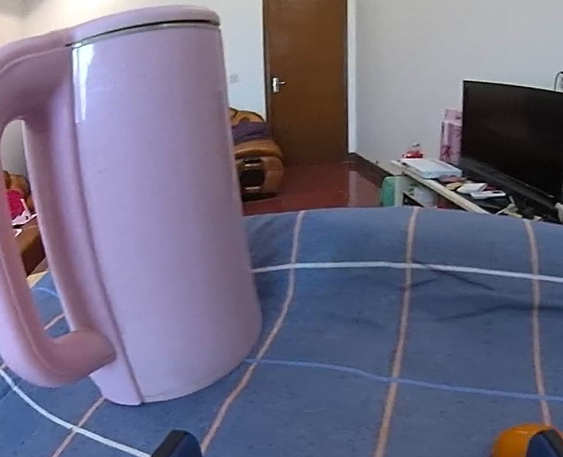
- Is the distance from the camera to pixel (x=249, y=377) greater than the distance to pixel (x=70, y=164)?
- Yep
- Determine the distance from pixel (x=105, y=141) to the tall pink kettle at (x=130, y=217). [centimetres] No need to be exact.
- 4 centimetres
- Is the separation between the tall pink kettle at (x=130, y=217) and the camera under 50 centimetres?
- Yep
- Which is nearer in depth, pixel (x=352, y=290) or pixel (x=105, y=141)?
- Pixel (x=105, y=141)
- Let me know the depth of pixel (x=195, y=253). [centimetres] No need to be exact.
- 21 centimetres
